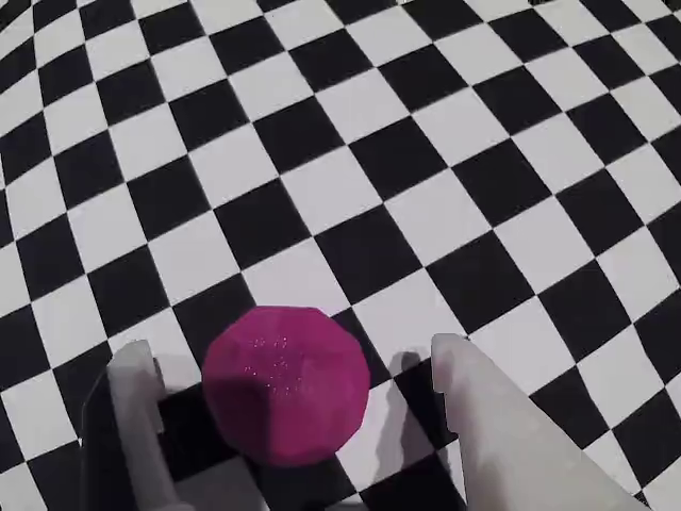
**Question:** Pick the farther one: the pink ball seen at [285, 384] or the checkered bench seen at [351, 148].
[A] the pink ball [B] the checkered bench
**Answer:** [B] the checkered bench

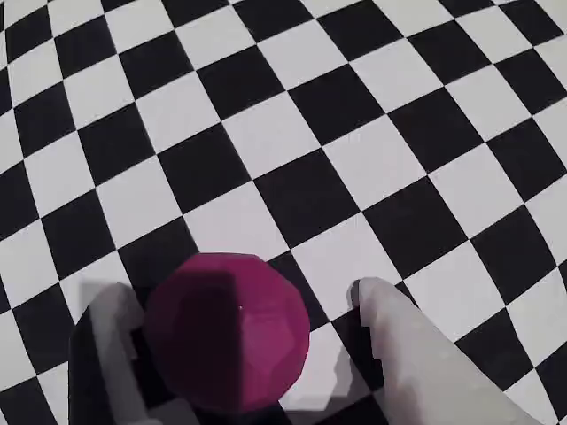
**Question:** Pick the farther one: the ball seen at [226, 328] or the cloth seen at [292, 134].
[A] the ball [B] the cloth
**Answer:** [B] the cloth

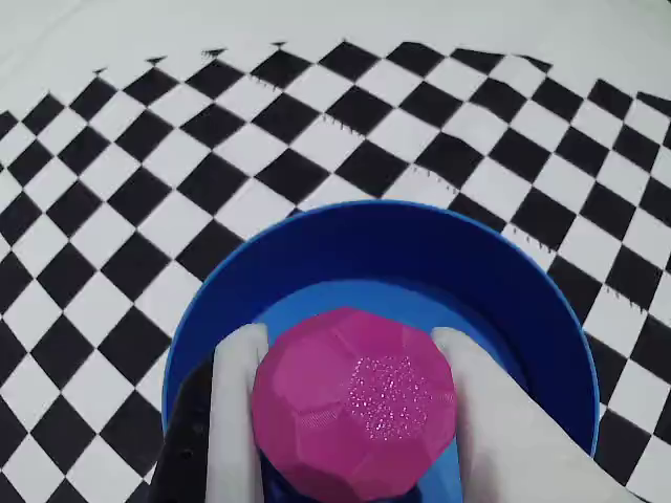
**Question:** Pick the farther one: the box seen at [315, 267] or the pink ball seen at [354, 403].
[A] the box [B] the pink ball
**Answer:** [A] the box

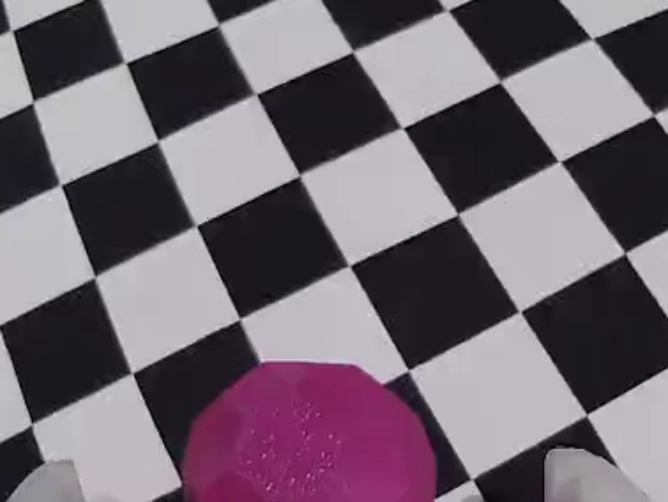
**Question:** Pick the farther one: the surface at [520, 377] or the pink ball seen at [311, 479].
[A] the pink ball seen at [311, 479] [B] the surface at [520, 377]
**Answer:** [B] the surface at [520, 377]

